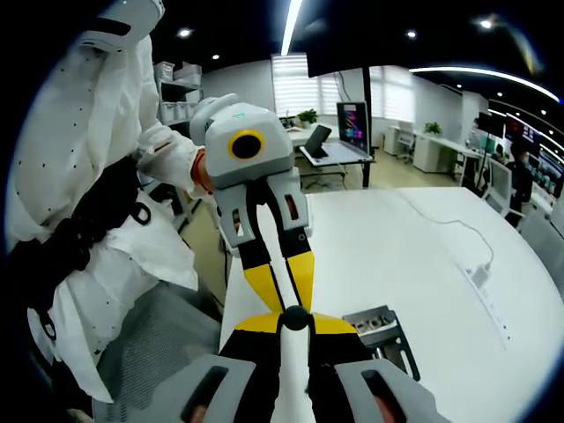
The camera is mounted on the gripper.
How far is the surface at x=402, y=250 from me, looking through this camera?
Roughly 16.0 in
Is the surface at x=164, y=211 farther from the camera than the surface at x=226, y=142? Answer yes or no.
Yes
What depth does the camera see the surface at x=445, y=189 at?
Roughly 26.6 in
